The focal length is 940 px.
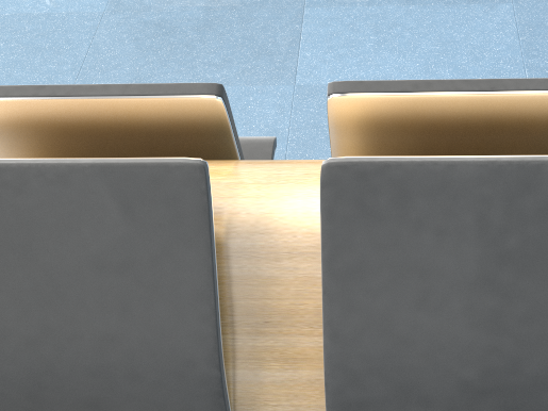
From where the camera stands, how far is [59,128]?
160cm

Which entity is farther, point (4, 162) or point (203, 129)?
point (203, 129)

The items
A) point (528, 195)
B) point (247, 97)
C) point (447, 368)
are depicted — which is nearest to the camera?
point (528, 195)

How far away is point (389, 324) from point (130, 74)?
2.03 metres

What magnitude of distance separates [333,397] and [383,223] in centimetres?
31

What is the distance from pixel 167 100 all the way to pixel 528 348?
674 millimetres

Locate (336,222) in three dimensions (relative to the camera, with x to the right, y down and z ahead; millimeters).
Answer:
(90, 24, 1355)

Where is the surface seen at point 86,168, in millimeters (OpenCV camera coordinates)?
(-270, -52, 1372)

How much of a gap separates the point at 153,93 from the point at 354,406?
0.59 m

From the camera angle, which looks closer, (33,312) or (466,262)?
(466,262)

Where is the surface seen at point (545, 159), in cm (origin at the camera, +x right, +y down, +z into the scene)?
(37, -6, 130)

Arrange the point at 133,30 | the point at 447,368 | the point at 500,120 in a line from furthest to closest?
1. the point at 133,30
2. the point at 500,120
3. the point at 447,368

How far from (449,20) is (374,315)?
7.01ft

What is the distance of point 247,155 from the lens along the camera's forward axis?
216cm

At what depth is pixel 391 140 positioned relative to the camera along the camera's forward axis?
1.58 m

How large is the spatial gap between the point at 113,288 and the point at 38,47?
84.9 inches

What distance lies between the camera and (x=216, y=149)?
1636 mm

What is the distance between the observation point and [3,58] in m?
3.35

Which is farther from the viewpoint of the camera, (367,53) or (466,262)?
(367,53)

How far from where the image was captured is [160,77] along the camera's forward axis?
3.19 metres

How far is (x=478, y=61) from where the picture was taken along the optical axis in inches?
123

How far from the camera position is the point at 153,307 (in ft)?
4.69

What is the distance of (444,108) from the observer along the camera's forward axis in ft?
4.86
